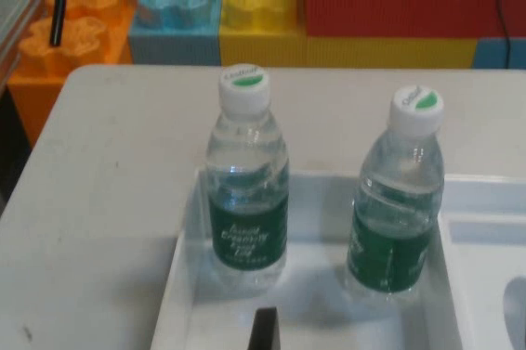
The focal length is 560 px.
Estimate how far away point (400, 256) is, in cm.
40.3
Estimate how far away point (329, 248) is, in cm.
50.4
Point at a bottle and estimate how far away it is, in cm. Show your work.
Position in the image: (397, 201)
Opposite edges: (358, 186), (441, 198)
Size in pixels = √((441 - 358)² + (198 - 186)²) = 84 px
Real size ≈ 5.6 cm
Distance from the camera = focal length · real size / size in pixels = 560 · 5.6 / 84 = 37.3 cm
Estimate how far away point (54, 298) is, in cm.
45.9
